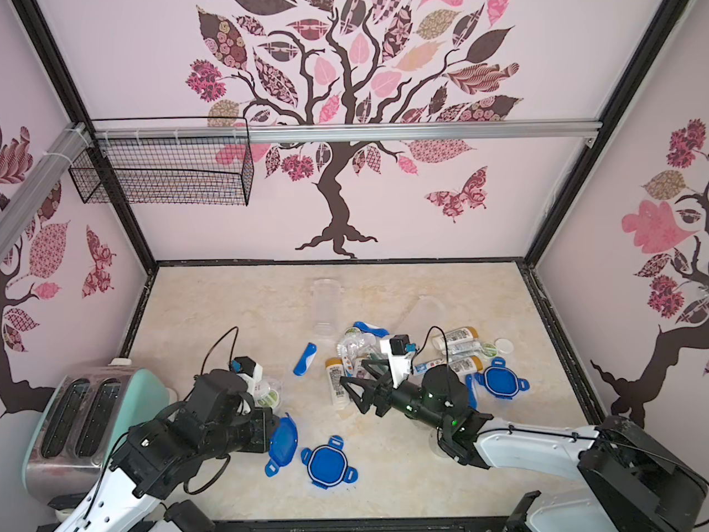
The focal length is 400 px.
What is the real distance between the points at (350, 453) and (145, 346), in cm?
59.5
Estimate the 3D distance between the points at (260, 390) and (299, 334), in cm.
29.1
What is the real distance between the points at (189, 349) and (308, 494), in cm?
48.1
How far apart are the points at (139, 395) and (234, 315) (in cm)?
38.9
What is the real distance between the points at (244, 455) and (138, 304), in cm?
76.2
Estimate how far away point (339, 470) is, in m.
0.843
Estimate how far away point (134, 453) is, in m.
0.475
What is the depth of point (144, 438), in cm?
48.3
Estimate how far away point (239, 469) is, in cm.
85.7
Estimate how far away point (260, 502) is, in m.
0.810
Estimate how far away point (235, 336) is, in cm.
60.8
